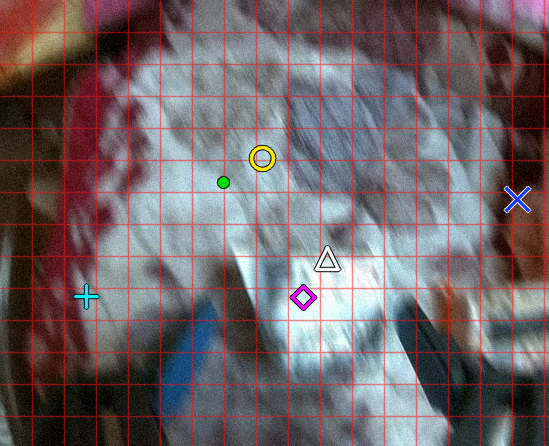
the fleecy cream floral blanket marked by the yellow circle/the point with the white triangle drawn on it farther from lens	The fleecy cream floral blanket marked by the yellow circle
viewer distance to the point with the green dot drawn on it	14.9 cm
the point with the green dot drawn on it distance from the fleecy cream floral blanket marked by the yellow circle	2.6 cm
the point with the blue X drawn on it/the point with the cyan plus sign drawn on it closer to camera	The point with the cyan plus sign drawn on it
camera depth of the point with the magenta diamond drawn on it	11.1 cm
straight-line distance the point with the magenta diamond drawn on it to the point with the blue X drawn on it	20.8 cm
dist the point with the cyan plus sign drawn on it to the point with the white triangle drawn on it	14.1 cm
